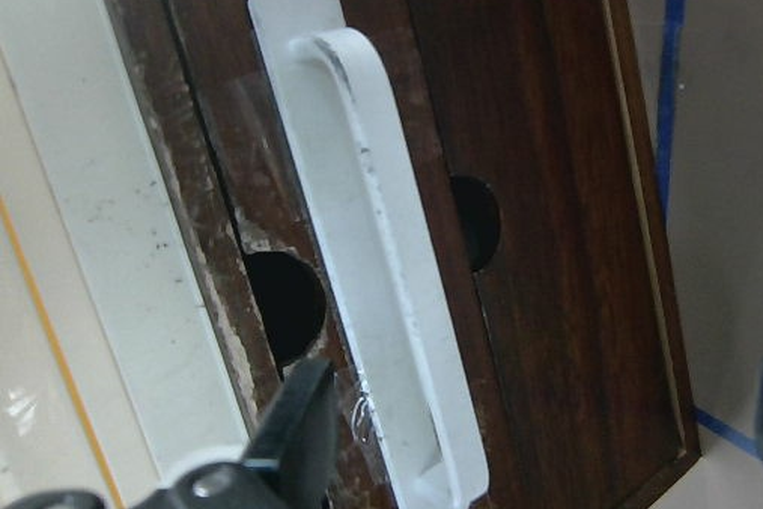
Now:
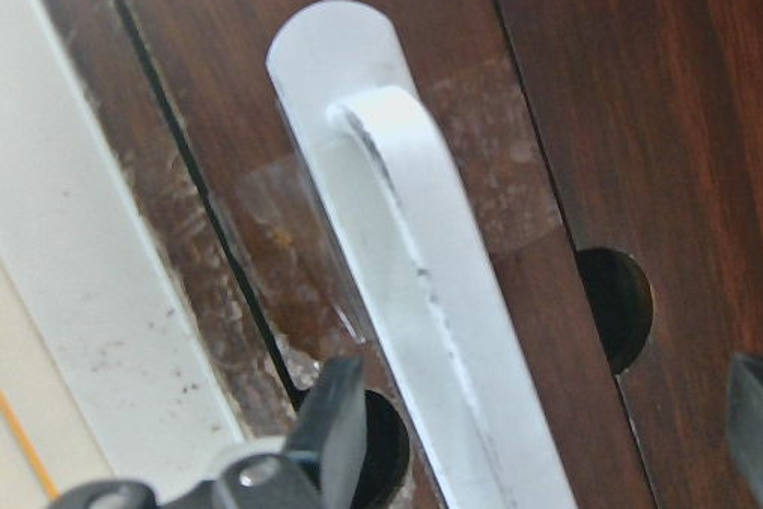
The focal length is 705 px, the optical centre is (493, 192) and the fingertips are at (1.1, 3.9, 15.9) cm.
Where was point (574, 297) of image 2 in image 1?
[448, 209]
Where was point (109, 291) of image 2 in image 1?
[108, 160]
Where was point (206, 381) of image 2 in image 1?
[175, 242]
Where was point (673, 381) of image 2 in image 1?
[513, 283]
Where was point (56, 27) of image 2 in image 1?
out of view
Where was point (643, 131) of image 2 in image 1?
[499, 96]
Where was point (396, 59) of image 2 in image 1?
[338, 14]
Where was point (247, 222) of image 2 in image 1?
[222, 117]
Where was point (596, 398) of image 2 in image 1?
[461, 288]
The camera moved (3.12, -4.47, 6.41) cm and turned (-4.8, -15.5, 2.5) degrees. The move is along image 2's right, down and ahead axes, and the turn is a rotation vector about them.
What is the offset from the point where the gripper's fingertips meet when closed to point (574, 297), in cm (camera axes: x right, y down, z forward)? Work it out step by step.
Match in image 1: (448, 209)
Lens distortion: small
Without the rotation = (448, 209) rotated by (4.8, 15.5, -2.5) degrees = (641, 147)
Parallax in y = 147 - 297 = -150 px
Pixels from centre = 147 - 192 = -45 px
Depth = (focal length * move down - pixels from centre * move ahead) / parallax = (705 * (-4.47) - (-45) * 6.41) / (-150) = (-3151.35 - (-288.45)) / (-150) = -2862.9 / (-150) = 19.1 cm
Right of the camera = (x - centre x) * depth / focal length = (574 - 493) * 19.1 / 705 = 2.2 cm
Down from the camera = (y - centre y) * depth / focal length = (297 - 192) * 19.1 / 705 = 2.8 cm
From the fingertips = (right, down, depth) - fingertips = (2.2, 2.8, 19.1) - (1.1, 3.9, 15.9) = (1.1, -1.1, 3.2) cm
Between the fingers? no
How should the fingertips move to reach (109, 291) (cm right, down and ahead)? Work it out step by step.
Match in image 1: (108, 160)
Lens distortion: small
Without the rotation = (108, 160) rotated by (4.8, 15.5, -2.5) degrees = (325, 118)
Parallax in x = 325 - 109 = 216 px
Pixels from centre = 325 - 493 = -168 px
Depth = (focal length * move right - pixels from centre * move ahead) / parallax = (705 * 3.12 - (-168) * 6.41) / 216 = (2199.6 - (-1076.88)) / 216 = 3276.48 / 216 = 15.2 cm
Right of the camera = (x - centre x) * depth / focal length = (109 - 493) * 15.2 / 705 = -8.3 cm
Down from the camera = (y - centre y) * depth / focal length = (291 - 192) * 15.2 / 705 = 2.1 cm
From the fingertips = (right, down, depth) - fingertips = (-8.3, 2.1, 15.2) - (1.1, 3.9, 15.9) = (-9.4, -1.8, -0.7) cm
Between the fingers? no
